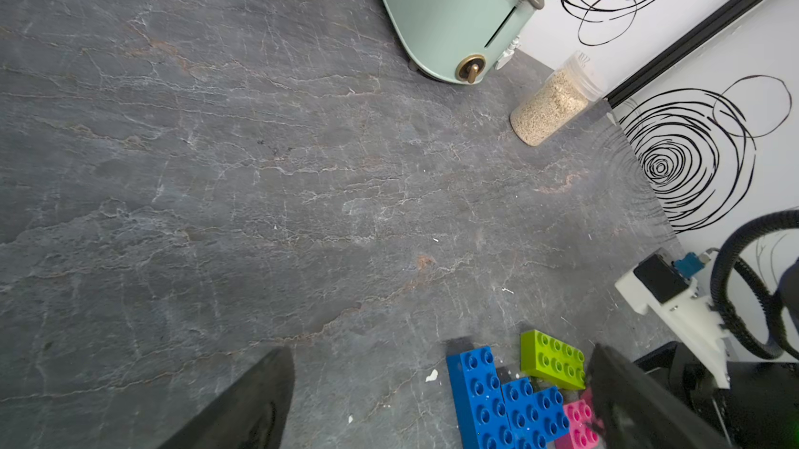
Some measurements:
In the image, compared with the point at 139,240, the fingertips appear lower.
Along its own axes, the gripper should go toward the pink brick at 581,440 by 117 millimeters right and 211 millimeters down.
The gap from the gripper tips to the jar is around 405 millimeters.
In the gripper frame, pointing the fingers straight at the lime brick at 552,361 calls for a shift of 101 millimeters right and 176 millimeters down.
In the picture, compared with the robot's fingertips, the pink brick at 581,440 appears lower.
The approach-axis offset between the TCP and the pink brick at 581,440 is 83 millimeters.
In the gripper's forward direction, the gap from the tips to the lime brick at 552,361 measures 125 millimeters.
